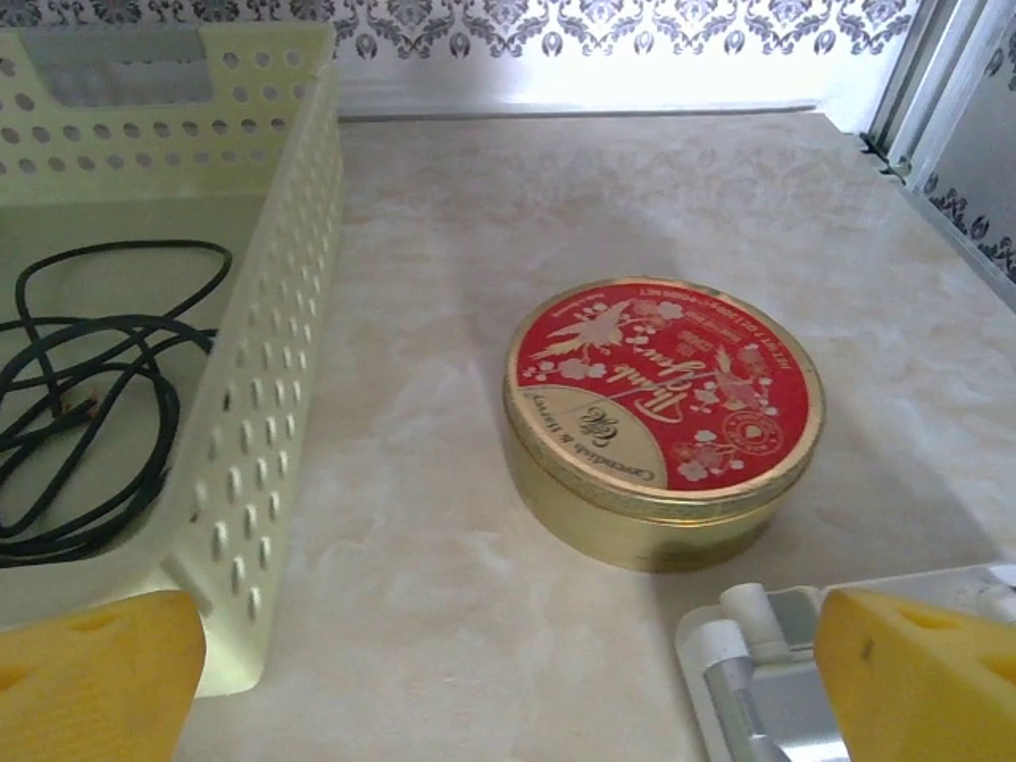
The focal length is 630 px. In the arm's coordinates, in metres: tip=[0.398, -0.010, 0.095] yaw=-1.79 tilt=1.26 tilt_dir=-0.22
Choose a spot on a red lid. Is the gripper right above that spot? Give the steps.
Red lid: at (664, 416)
Spot straight below the gripper: below the picture
Error right in the picture: about 0.045 m
Error up in the picture: about 0.083 m
Picture right, in the arm's axes = (cos(yaw), sin(yaw)) = (cos(-1.79), sin(-1.79)) = (-0.217, -0.976)
Picture up, in the arm's axes = (-sin(yaw), cos(yaw)) = (0.976, -0.217)
Move = error right * picture right + error up * picture up = 0.045 * (-0.217, -0.976) + 0.083 * (0.976, -0.217) = (0.071, -0.062) m
New position = tip + move = (0.398, -0.010) + (0.071, -0.062) = (0.469, -0.072) m
Distance to move = sqrt(0.071^2 + (-0.062)^2) = 0.094 m
Lined up (within 0.02 m)? 0.094 >= 0.02, so no
